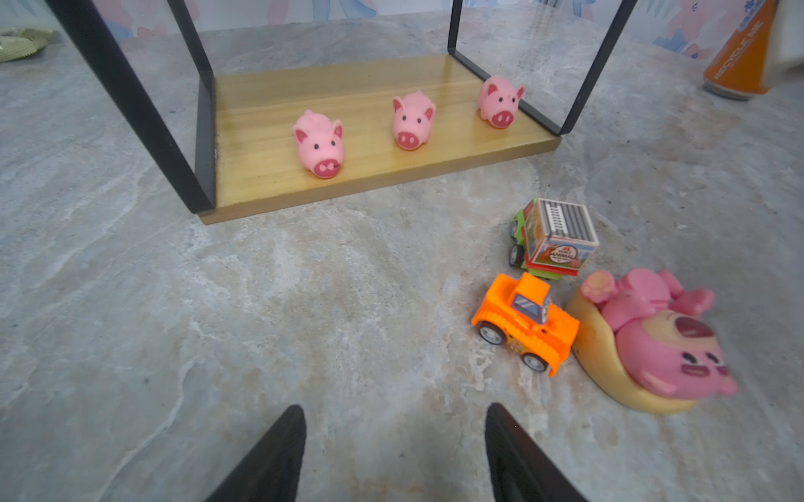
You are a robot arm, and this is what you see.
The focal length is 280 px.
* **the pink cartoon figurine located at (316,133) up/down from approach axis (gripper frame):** 72 millimeters up
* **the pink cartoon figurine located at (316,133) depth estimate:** 184 millimeters
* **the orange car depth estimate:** 129 millimeters
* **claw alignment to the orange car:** 57 millimeters to the right, 7 millimeters up
